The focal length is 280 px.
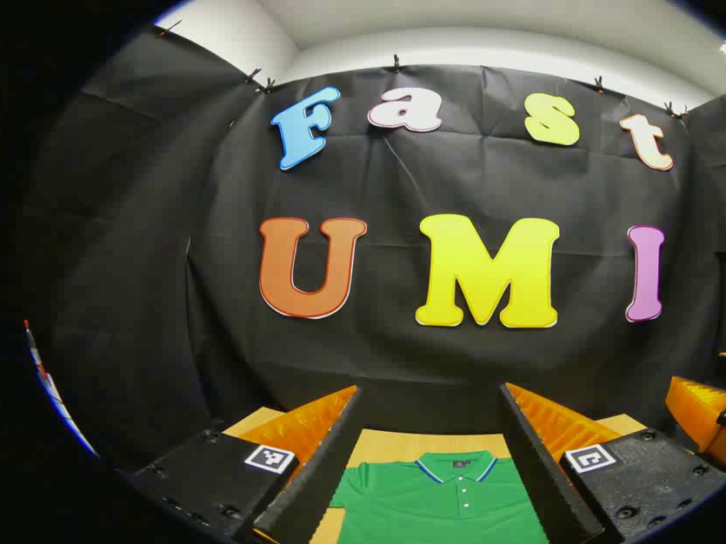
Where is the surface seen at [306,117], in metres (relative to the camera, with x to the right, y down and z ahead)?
(-0.215, -0.544, 0.751)

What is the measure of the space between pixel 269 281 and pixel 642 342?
1013mm

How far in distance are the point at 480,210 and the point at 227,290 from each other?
2.269 ft

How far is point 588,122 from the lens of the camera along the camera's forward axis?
0.508 m

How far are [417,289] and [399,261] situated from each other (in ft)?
0.284

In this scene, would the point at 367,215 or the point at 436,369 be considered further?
the point at 367,215

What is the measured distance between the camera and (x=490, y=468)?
376 millimetres

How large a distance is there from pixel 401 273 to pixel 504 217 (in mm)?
284

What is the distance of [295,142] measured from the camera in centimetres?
75.5

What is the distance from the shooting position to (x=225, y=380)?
0.707m

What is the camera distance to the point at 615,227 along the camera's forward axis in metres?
0.476

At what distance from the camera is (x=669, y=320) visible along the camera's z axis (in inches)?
14.93

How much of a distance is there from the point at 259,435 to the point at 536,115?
0.901 meters

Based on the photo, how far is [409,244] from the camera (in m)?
0.635

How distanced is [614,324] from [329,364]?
728 mm

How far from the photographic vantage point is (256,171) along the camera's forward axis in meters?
0.742

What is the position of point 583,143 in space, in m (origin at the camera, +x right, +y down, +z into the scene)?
(0.582, -0.428, 0.516)

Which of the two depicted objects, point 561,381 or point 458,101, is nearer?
point 561,381

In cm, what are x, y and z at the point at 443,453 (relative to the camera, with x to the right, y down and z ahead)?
(14.3, 44.6, 46.4)

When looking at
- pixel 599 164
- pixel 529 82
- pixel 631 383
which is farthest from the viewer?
pixel 529 82

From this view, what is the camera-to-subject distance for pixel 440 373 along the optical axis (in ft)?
1.922

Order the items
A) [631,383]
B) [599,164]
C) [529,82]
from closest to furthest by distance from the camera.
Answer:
[631,383], [599,164], [529,82]

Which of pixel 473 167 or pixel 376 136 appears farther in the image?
pixel 376 136
